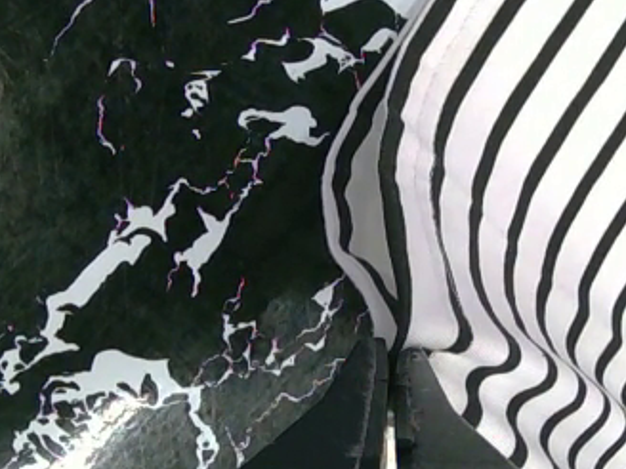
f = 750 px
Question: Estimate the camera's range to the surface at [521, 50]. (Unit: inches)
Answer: 8.3 inches

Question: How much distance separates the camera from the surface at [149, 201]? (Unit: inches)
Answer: 7.6 inches

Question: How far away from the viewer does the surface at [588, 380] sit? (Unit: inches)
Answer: 9.1 inches

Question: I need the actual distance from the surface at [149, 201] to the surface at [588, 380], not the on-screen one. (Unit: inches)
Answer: 5.8 inches

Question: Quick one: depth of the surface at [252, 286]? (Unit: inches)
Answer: 8.0 inches

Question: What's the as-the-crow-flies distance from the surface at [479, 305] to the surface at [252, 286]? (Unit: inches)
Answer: 2.7 inches

